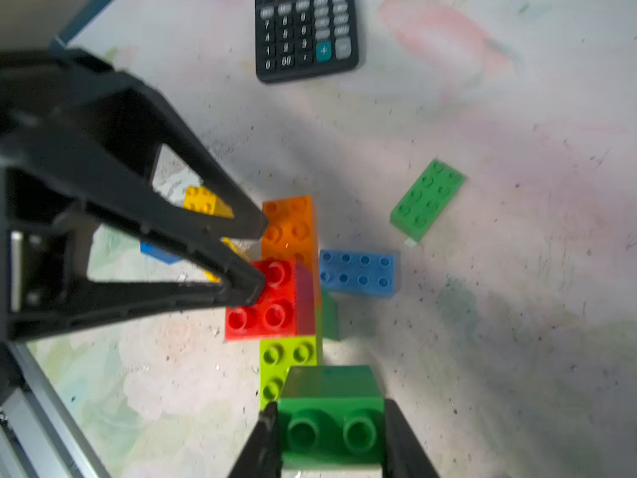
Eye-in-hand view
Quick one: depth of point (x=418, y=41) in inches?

13.4 inches

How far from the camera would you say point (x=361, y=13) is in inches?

14.6 inches

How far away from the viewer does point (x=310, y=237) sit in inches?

6.5 inches

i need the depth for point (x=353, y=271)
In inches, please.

9.5 inches

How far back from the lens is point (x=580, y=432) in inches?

7.7 inches

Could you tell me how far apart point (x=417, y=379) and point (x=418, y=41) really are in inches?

13.4 inches

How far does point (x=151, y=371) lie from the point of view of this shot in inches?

10.4 inches

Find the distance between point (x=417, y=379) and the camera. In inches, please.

8.8 inches

